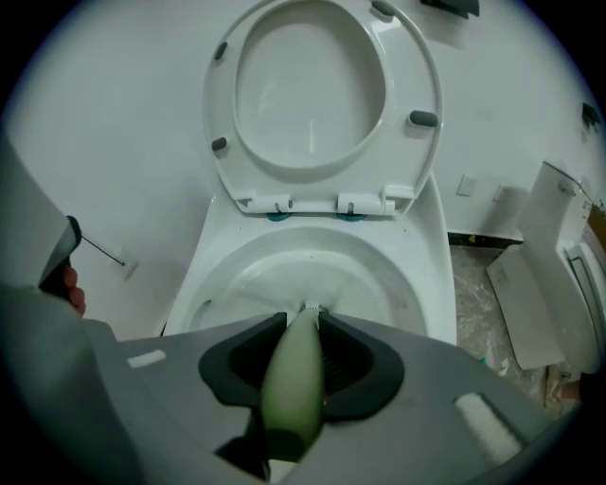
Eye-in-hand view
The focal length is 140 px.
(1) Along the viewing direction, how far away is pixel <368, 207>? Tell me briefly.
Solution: Measured from the camera, pixel <368, 207> is 7.9in away.
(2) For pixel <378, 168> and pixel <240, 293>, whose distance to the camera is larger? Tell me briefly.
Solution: Of pixel <378, 168> and pixel <240, 293>, the one with the larger depth is pixel <240, 293>.
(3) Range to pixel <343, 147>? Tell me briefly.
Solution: The z-distance from the camera to pixel <343, 147> is 7.2in.
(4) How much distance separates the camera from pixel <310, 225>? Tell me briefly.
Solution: The z-distance from the camera to pixel <310, 225> is 9.8in.
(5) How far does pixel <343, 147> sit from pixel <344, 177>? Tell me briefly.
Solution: The distance separating pixel <344, 177> and pixel <343, 147> is roughly 1.8in.
